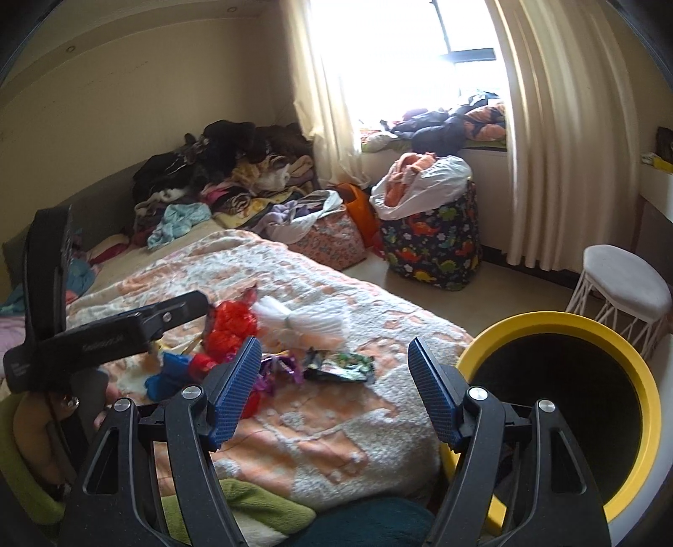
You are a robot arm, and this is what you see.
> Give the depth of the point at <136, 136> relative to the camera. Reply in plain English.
The camera is 155.6 centimeters from the point at <136, 136>.
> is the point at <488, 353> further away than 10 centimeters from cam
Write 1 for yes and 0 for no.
1
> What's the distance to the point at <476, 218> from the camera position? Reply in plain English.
Around 109.3 centimeters.
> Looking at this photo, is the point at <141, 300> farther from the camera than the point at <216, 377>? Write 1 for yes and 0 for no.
1
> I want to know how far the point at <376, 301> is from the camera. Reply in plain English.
Roughly 36.7 centimeters from the viewpoint.
